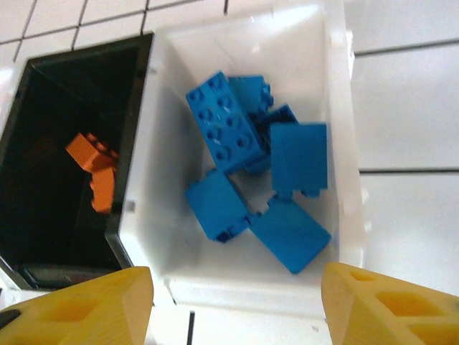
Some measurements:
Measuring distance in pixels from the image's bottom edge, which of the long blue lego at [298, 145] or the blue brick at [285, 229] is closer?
The blue brick
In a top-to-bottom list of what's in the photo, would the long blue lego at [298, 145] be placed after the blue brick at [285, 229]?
No
